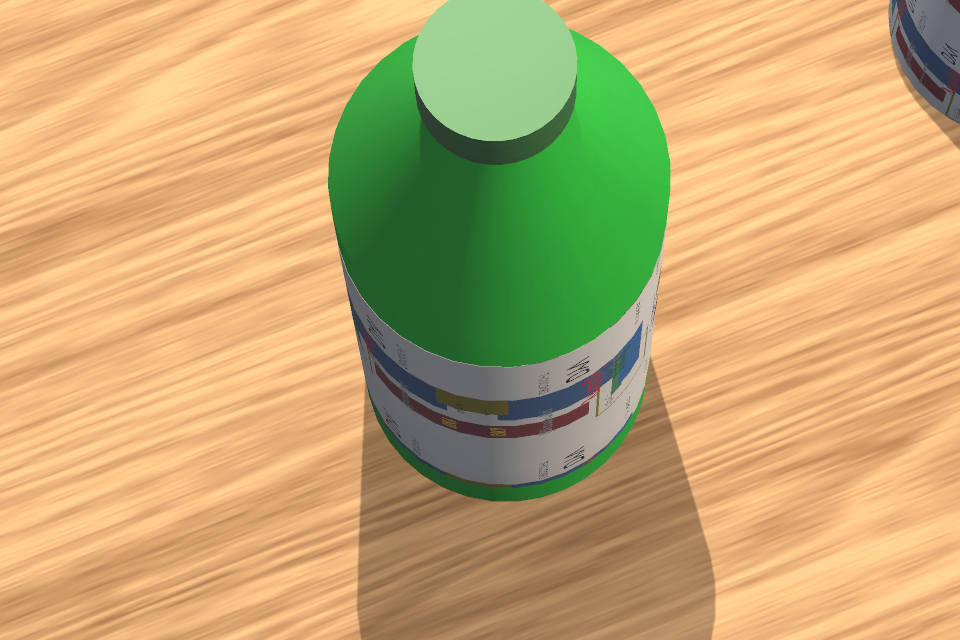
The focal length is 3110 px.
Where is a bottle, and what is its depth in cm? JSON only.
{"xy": [502, 247], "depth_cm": 59.6}
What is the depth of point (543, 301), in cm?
60.8
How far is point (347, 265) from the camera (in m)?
0.633
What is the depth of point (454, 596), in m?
0.745
